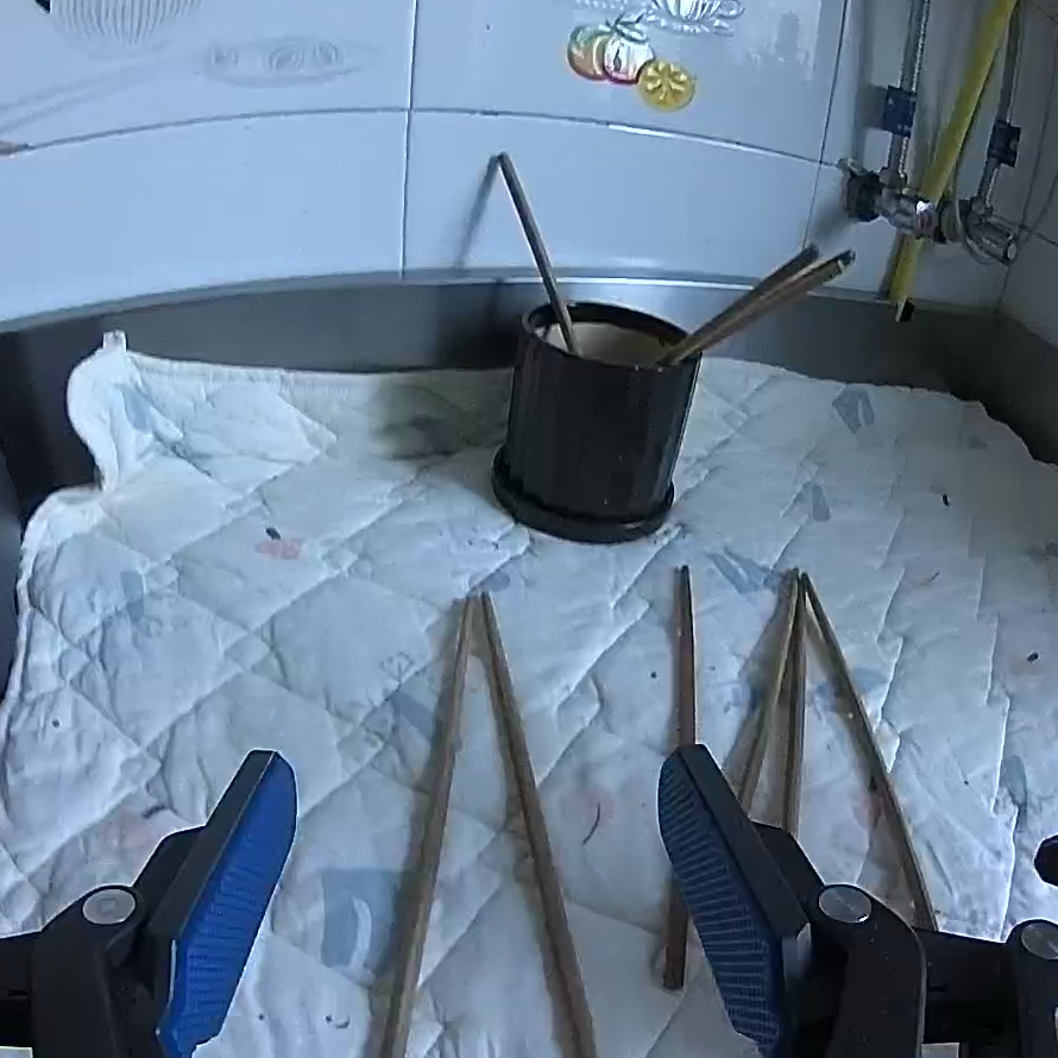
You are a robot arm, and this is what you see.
Prompt: How much jaw opening does the black holder at pixel [583, 468] require? Tell me briefly.
Response: 9.8 cm, roughly.

Prompt: Tell me how far it is between the wooden chopstick at pixel [570, 978] and the black holder at pixel [583, 468]. Tell me briefly.
Response: 26.5 cm

Prompt: Can you tell how far the black holder at pixel [583, 468] is from the camera? Tell me briefly.
Response: I'd say 39.8 cm.

Prompt: Depth-wise, which is further back, the wooden chopstick at pixel [570, 978] or the white quilted cloth at pixel [272, 549]? Tell me briefly.
Response: The white quilted cloth.

